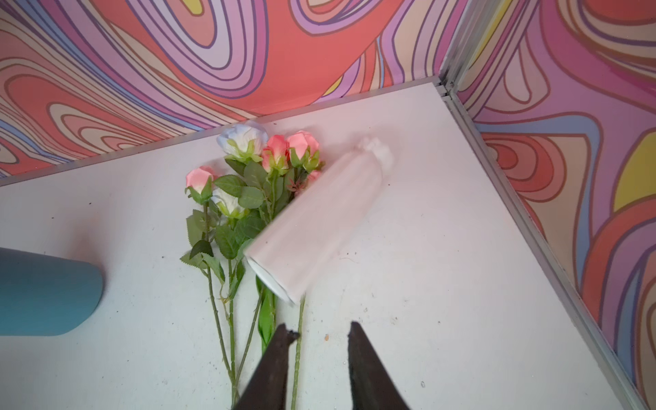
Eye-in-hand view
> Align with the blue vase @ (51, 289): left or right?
left
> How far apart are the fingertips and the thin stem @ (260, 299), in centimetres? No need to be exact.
26
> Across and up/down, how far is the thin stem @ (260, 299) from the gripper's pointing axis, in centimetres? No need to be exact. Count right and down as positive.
[-8, 17]
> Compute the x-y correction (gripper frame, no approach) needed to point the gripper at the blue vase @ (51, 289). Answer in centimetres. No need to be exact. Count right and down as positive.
[-35, 14]
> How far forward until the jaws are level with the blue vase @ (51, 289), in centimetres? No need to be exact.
16
